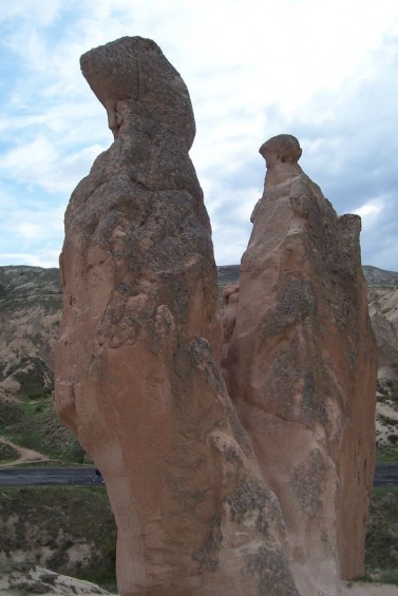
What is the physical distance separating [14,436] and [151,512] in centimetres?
2751

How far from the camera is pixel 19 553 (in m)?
16.9

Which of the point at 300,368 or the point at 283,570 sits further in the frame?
the point at 300,368

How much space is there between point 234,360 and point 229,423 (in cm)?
148

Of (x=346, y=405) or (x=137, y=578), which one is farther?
(x=346, y=405)

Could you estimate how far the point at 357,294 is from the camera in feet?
29.6

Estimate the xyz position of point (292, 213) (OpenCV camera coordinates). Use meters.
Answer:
(1.22, -1.10, 8.74)

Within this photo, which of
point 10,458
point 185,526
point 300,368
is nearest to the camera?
point 185,526

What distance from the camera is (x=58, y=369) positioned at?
6889 mm

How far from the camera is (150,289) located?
659 centimetres

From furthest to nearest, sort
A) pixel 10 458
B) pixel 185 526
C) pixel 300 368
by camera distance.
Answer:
pixel 10 458
pixel 300 368
pixel 185 526

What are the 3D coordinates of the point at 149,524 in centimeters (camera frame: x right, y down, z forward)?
(-47, 216, 637)

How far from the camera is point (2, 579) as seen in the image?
512 inches

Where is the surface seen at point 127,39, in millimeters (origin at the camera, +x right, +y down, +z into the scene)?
(-840, -3026, 7867)

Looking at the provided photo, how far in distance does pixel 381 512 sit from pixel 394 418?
399 inches

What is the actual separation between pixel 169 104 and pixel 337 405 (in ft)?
13.5

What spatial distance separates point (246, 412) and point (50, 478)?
16762 mm

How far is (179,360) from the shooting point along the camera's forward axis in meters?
6.58

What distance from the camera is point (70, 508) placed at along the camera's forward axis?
61.8 feet

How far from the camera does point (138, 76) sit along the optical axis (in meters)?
7.77

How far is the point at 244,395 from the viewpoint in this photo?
7.95 metres

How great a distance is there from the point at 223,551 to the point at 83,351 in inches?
91.3
